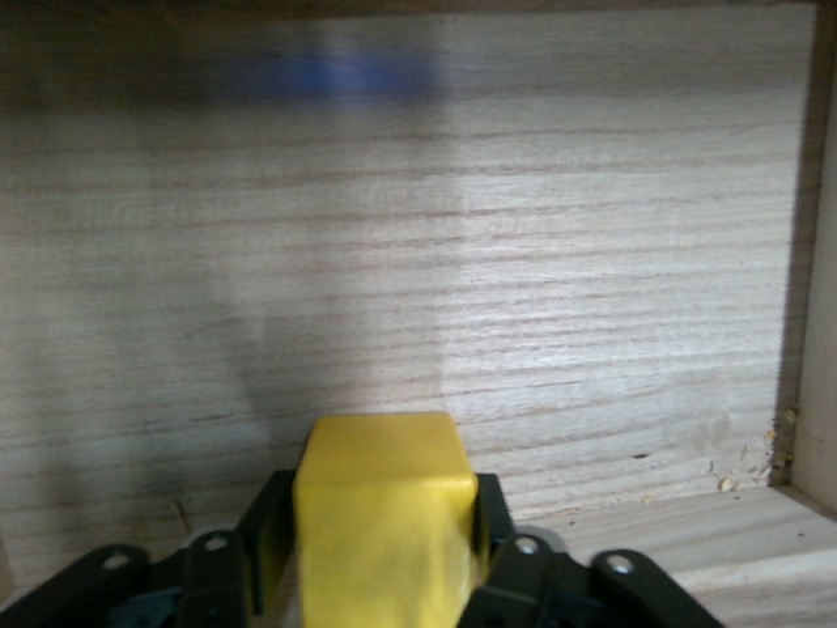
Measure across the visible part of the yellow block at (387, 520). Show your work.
Physical size: about 4.7 cm
Edge pixels: (294, 520), (472, 520)
Size in pixels = 472 - 294 = 178 px
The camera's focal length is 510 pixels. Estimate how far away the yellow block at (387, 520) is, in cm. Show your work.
Distance from the camera = focal length * physical size / size in pixels = 510 * 4.7 / 178 = 13.5 cm
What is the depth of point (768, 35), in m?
0.171
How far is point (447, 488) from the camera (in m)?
0.134
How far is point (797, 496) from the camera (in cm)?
19.8
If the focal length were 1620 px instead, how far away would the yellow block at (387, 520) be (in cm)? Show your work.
Distance from the camera = focal length * physical size / size in pixels = 1620 * 4.7 / 178 = 42.8 cm
